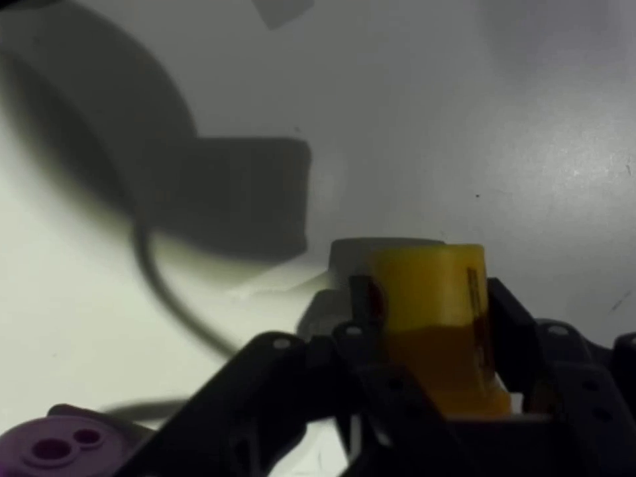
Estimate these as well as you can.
lens-to-orange lid at 432,279 distance (inches) = 5.8
the point at 194,64 distance from the orange lid at 432,279 (inches) = 4.4
the point at 332,255 observed depth (inches) = 7.2
camera depth of the point at 264,103 (inches) = 6.9
lens-to-point at 194,64 distance (inches) = 6.9
the point at 111,88 distance from lens (inches) = 7.0
